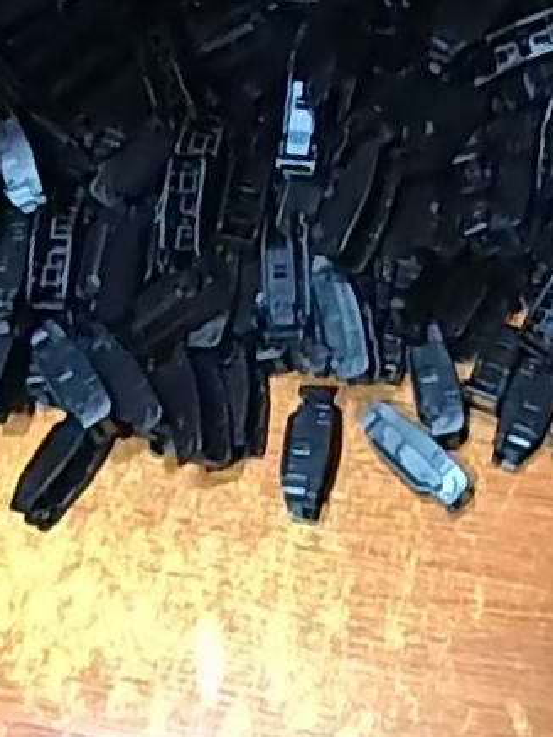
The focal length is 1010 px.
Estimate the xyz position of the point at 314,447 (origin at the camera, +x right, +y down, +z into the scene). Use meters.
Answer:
(0.014, 0.029, 0.373)

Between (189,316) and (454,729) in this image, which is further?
(189,316)

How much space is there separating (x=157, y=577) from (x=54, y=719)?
57mm

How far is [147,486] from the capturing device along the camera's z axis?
38.9 cm

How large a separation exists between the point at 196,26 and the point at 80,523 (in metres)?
0.203

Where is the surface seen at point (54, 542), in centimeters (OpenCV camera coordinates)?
(-8.1, 6.3, 38.0)

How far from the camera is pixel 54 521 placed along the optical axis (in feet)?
1.256

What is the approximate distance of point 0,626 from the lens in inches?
14.48

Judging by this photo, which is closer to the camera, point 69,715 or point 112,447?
point 69,715

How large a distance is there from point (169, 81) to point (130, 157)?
3.5cm

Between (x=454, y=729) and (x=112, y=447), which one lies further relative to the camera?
(x=112, y=447)

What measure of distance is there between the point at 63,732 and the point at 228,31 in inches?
10.64

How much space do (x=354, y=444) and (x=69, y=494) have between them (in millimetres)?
109

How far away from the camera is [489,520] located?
0.371 metres

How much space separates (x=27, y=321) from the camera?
0.386 m

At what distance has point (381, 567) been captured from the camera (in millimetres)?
367

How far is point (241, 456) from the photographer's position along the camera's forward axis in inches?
15.34

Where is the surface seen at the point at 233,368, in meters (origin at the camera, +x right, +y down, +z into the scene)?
(-0.016, 0.000, 0.388)

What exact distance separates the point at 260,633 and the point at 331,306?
0.118m

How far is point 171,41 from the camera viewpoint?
0.402m

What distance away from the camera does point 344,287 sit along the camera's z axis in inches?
14.49
